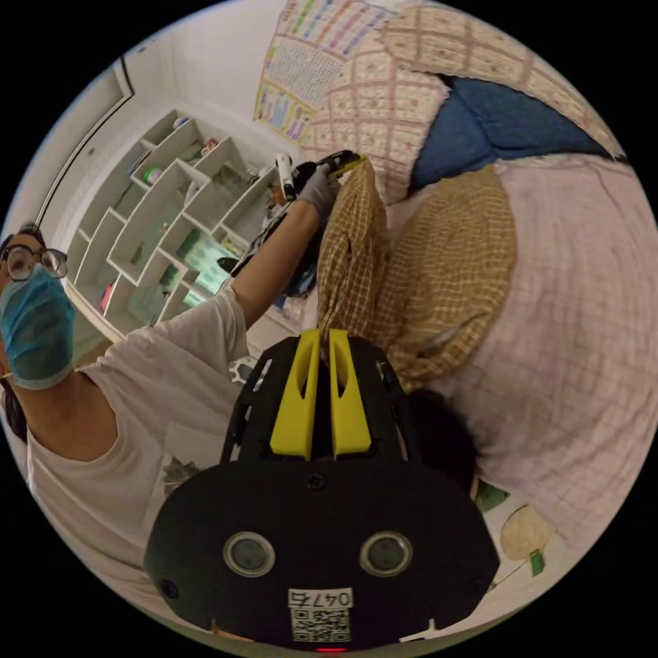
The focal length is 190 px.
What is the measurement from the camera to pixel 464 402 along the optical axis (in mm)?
198

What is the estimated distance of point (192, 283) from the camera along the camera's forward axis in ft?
5.335

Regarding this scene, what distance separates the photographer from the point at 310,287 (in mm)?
967

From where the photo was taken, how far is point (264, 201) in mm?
1817

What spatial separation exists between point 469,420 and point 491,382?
54 millimetres

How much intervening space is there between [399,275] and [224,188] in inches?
104.87

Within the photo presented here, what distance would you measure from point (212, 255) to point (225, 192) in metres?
0.872

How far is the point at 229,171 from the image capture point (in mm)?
1707

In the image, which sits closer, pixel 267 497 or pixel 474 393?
pixel 267 497

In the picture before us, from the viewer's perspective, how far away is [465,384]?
20.9 cm

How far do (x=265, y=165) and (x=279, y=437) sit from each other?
7.551 feet

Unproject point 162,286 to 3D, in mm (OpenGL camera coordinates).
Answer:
(-1916, 526, -1642)

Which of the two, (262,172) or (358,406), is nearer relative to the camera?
(358,406)

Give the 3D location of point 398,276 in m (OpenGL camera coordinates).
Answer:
(0.140, 0.118, -0.380)

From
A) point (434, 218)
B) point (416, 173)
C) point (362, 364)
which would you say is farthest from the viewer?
point (416, 173)

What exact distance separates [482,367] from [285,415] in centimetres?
24.9

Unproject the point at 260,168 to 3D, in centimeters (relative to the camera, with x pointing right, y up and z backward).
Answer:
(-74.2, 170.9, -149.1)

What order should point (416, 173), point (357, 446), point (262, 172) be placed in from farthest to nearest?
point (262, 172)
point (416, 173)
point (357, 446)

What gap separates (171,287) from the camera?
1684 millimetres

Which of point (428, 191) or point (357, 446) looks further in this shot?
point (428, 191)

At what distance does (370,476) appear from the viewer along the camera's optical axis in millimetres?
46

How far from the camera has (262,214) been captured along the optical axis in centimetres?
192.0

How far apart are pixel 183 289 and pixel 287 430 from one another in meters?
2.212
